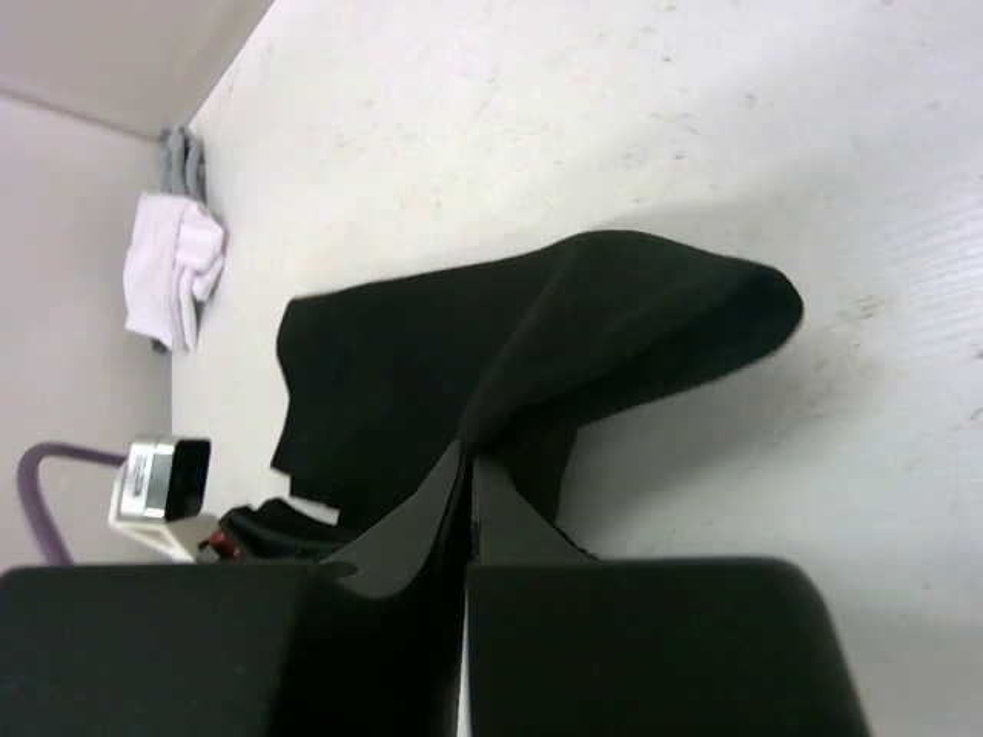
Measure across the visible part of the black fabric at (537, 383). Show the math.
Physical size ≈ 12.3 cm
Endpoints: (508, 258), (560, 483)
Size in pixels = sqrt((560 - 508)^2 + (483 - 258)^2) = 231 px
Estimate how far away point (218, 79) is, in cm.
69.5
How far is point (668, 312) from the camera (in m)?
0.201
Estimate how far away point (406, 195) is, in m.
0.407
